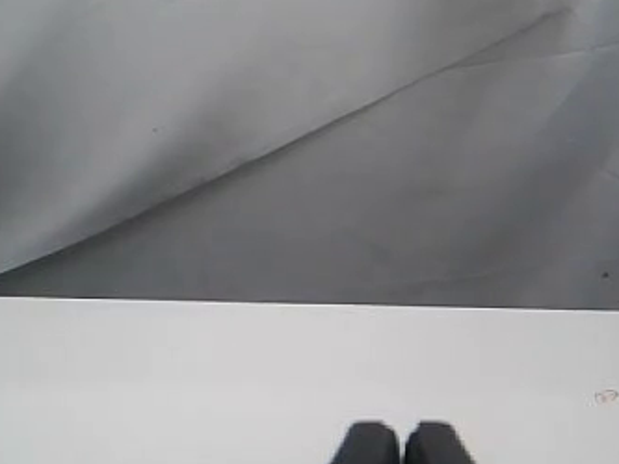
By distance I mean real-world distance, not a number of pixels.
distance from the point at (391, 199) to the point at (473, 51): 19.5 cm
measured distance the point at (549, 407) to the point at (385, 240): 53.8 cm
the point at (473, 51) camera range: 99.7 cm
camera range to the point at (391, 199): 107.6 cm
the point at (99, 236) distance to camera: 115.8 cm
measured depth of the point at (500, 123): 102.0 cm
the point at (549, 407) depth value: 57.0 cm
